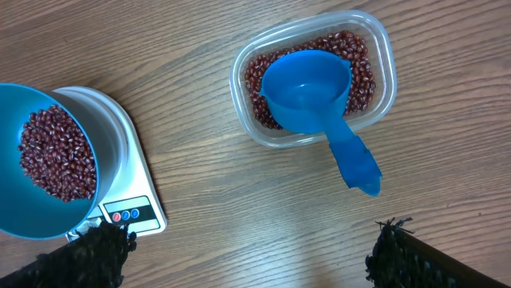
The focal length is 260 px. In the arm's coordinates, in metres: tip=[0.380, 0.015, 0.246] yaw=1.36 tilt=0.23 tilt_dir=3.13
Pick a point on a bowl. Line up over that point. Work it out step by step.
Bowl: at (37, 217)
Spot straight below the gripper: (262, 141)
Gap right in the picture ≈ -0.266 m
Gap up in the picture ≈ -0.098 m
Picture right, in the arm's axes = (cos(yaw), sin(yaw)) = (cos(1.36), sin(1.36)) = (0.209, 0.978)
Picture up, in the arm's axes = (-sin(yaw), cos(yaw)) = (-0.978, 0.209)
Move = gap right × picture right + gap up × picture up = -0.266 × (0.209, 0.978) + (-0.098) × (-0.978, 0.209) = (0.040, -0.281) m
Goal = tip + move = (0.380, 0.015) + (0.040, -0.281) = (0.420, -0.266) m
Length of the move = √(0.040² + (-0.281)²) = 0.284 m
Lined up before moving (within 0.02 m)? 0.284 ≥ 0.02, so no
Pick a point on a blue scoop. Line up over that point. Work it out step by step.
Blue scoop: at (307, 77)
Spot straight below the gripper: (262, 141)
Gap right in the picture ≈ 0.048 m
Gap up in the picture ≈ 0.067 m
Picture right, in the arm's axes = (cos(yaw), sin(yaw)) = (cos(1.36), sin(1.36)) = (0.209, 0.978)
Picture up, in the arm's axes = (-sin(yaw), cos(yaw)) = (-0.978, 0.209)
Move = gap right × picture right + gap up × picture up = 0.048 × (0.209, 0.978) + 0.067 × (-0.978, 0.209) = (-0.055, 0.061) m
Goal = tip + move = (0.380, 0.015) + (-0.055, 0.061) = (0.325, 0.076) m
Length of the move = √((-0.055)² + 0.061²) = 0.082 m
Lined up before moving (within 0.02 m)? 0.082 ≥ 0.02, so no
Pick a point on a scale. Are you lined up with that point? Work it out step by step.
Scale: at (130, 206)
Spot straight below the gripper: (262, 141)
Gap right in the picture ≈ -0.182 m
Gap up in the picture ≈ -0.107 m
Picture right, in the arm's axes = (cos(yaw), sin(yaw)) = (cos(1.36), sin(1.36)) = (0.209, 0.978)
Picture up, in the arm's axes = (-sin(yaw), cos(yaw)) = (-0.978, 0.209)
Move = gap right × picture right + gap up × picture up = -0.182 × (0.209, 0.978) + (-0.107) × (-0.978, 0.209) = (0.067, -0.200) m
Goal = tip + move = (0.380, 0.015) + (0.067, -0.200) = (0.447, -0.185) m
Length of the move = √(0.067² + (-0.200)²) = 0.211 m
Lined up (within 0.02 m)? 0.211 ≥ 0.02, so no
